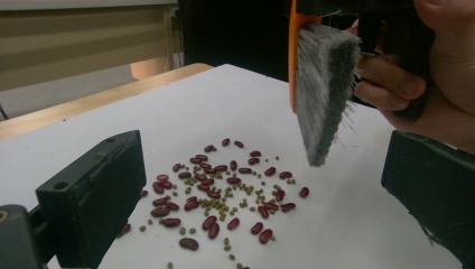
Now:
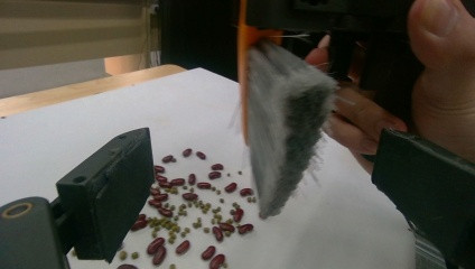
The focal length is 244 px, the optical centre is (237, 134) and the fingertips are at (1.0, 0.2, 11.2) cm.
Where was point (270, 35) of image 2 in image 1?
[314, 18]
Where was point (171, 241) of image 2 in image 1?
[222, 219]
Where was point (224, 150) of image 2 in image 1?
[260, 139]
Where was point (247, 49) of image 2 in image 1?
[297, 31]
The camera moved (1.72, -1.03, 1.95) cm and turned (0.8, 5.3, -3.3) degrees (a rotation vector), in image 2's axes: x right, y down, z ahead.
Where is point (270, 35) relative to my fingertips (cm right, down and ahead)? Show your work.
Same point in image 1: (314, 18)
Lens distortion: small
With the camera's turn undone = (314, 18) rotated by (-0.8, -5.3, 3.3) degrees = (296, 29)
Disparity in x = 296 − 270 = 26 px
Pixels from centre = 296 − 237 = 59 px
Depth = (focal length × move right − pixels from centre × move ahead) ÷ disparity = (244 × 1.72 − 59 × 1.95) ÷ 26 = (419.68 − 115.05) ÷ 26 = 304.63 ÷ 26 = 11.7 cm
Right of the camera = (x − centre x) × depth ÷ focal length = (270 − 237) × 11.7 ÷ 244 = 1.6 cm
Down from the camera = (y − centre y) × depth ÷ focal length = (35 − 134) × 11.7 ÷ 244 = -4.7 cm
Offset = (right, down, depth) − fingertips = (1.6, -4.7, 11.7) − (1.0, 0.2, 11.2) = (0.6, -4.9, 0.5) cm
Between the fingers? no
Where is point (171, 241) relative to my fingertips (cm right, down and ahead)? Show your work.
Same point in image 1: (222, 219)
Lens distortion: small
With the camera's turn undone = (222, 219) rotated by (-0.8, -5.3, 3.3) degrees = (194, 222)
Disparity in x = 194 − 171 = 23 px
Pixels from centre = 194 − 237 = -43 px
Depth = (focal length × move right − pixels from centre × move ahead) ÷ disparity = (244 × 1.72 − (-43) × 1.95) ÷ 23 = (419.68 − (-83.85)) ÷ 23 = 503.53 ÷ 23 = 21.9 cm
Right of the camera = (x − centre x) × depth ÷ focal length = (171 − 237) × 21.9 ÷ 244 = -5.9 cm
Down from the camera = (y − centre y) × depth ÷ focal length = (241 − 134) × 21.9 ÷ 244 = 9.6 cm
Offset = (right, down, depth) − fingertips = (-5.9, 9.6, 21.9) − (1.0, 0.2, 11.2) = (-6.9, 9.4, 10.7) cm
Between the fingers? no
